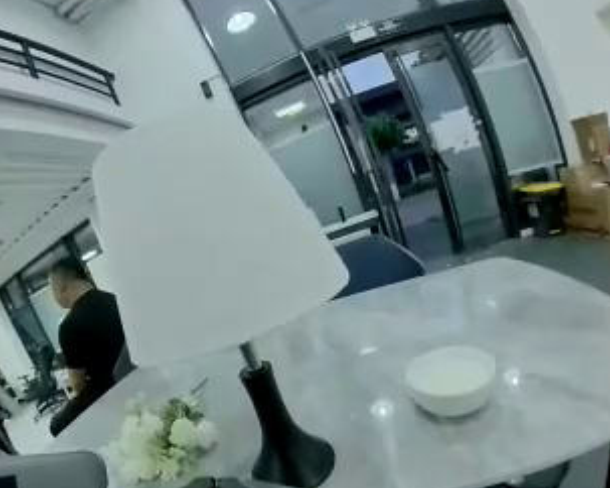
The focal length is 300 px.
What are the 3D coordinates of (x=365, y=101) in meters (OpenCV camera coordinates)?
(0.711, -1.590, 3.547)

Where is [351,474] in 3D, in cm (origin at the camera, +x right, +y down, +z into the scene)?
(6.2, 22.9, 26.2)

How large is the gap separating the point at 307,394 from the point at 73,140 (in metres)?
2.824

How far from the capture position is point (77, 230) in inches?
152.25

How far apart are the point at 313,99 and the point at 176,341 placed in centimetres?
379.5

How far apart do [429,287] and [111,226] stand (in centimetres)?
72.6

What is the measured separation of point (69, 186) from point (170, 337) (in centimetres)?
438.2

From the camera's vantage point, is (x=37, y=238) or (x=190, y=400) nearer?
(x=190, y=400)

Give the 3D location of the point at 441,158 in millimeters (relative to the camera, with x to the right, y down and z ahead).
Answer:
(1547, -989, 3571)

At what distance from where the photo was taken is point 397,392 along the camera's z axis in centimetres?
38.7

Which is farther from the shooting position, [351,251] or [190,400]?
[351,251]

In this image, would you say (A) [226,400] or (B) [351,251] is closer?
(A) [226,400]

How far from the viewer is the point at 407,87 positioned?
11.539ft

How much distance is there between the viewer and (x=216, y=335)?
0.609 ft

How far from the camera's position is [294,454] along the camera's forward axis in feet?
0.894

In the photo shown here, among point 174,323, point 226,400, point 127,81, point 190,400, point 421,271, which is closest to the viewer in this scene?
point 174,323

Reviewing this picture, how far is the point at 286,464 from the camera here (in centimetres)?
26.7

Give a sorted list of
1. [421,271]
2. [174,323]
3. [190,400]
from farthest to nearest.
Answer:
[421,271] → [190,400] → [174,323]

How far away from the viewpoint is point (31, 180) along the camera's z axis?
257.1 cm

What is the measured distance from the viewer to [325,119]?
3.570m

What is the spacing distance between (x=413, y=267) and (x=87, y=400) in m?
1.612

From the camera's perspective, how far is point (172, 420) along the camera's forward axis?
1.129ft

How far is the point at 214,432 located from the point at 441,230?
3.691m
